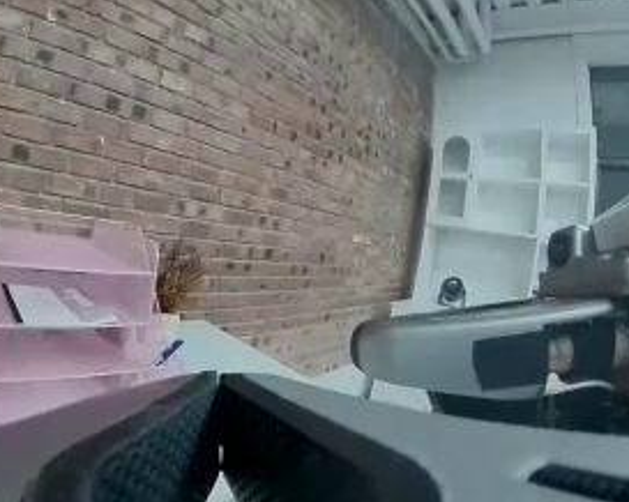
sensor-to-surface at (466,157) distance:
2.30 meters.
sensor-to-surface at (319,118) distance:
1.43 meters.
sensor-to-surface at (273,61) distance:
1.15 meters.
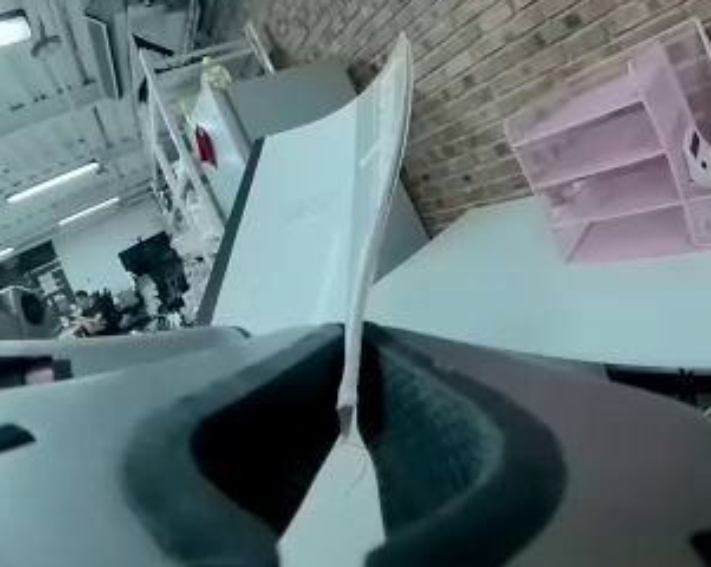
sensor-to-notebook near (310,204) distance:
0.16 meters.
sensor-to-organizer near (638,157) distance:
0.39 meters.
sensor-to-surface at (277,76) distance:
1.03 meters.
